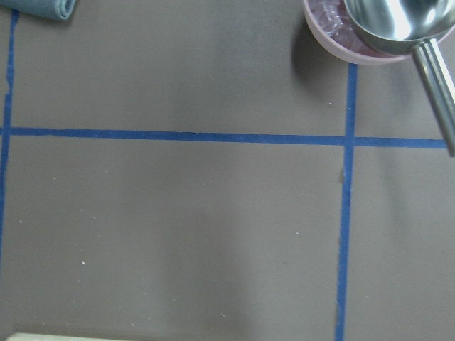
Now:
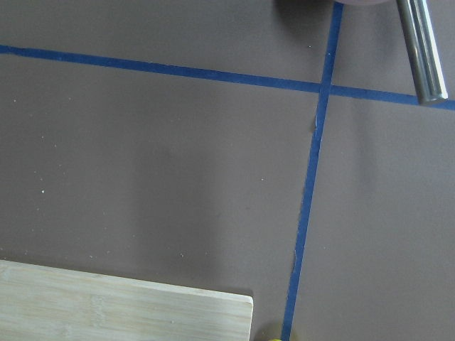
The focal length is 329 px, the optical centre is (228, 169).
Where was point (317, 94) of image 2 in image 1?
[342, 147]
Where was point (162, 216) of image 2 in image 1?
[202, 278]
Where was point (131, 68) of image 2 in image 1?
[163, 138]
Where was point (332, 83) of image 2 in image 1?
[355, 135]
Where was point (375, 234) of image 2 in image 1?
[417, 279]
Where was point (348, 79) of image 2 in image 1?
[370, 131]
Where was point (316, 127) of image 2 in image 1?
[345, 178]
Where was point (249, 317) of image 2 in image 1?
out of view
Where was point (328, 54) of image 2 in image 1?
[348, 109]
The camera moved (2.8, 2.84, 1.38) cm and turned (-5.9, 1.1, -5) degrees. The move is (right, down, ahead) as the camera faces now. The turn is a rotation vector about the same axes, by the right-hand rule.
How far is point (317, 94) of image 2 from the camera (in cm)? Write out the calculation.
Match in image 1: (342, 147)
Lens distortion: small
With the camera's turn undone = (342, 147) rotated by (5.9, -1.1, 5) degrees = (339, 123)
Parallax in y = 123 - 94 = 29 px
Pixels from centre = 123 - 169 = -46 px
Depth = (focal length * move down - pixels from centre * move ahead) / parallax = (329 * 2.84 - (-46) * 1.38) / 29 = (934.36 - (-63.48)) / 29 = 997.84 / 29 = 34.4 cm
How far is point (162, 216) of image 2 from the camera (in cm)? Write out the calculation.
Match in image 1: (202, 278)
Lens distortion: small
With the camera's turn undone = (202, 278) rotated by (5.9, -1.1, 5) degrees = (189, 239)
Parallax in x = 189 - 162 = 27 px
Pixels from centre = 189 - 228 = -39 px
Depth = (focal length * move right - pixels from centre * move ahead) / parallax = (329 * 2.8 - (-39) * 1.38) / 27 = (921.2 - (-53.82)) / 27 = 975.02 / 27 = 36.1 cm
